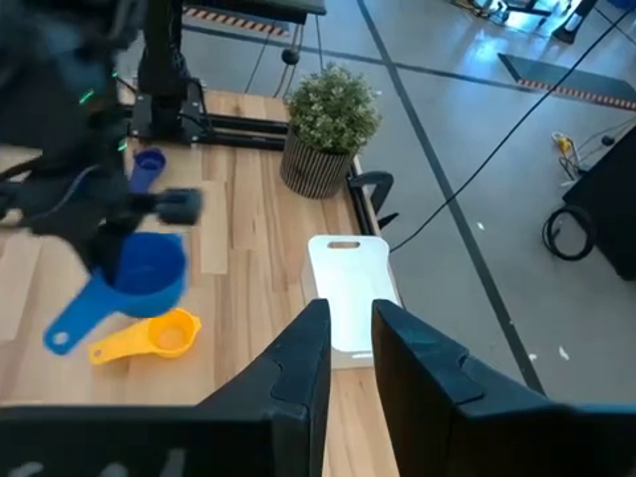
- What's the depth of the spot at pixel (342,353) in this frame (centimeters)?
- 58.6 cm
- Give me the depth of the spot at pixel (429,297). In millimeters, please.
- 1898 mm
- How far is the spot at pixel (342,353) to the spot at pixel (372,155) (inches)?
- 77.5 in
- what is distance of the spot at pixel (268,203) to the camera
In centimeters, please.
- 80.7 cm
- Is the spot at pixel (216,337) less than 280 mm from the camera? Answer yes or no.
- No
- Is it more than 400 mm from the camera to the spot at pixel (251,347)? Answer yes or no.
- Yes
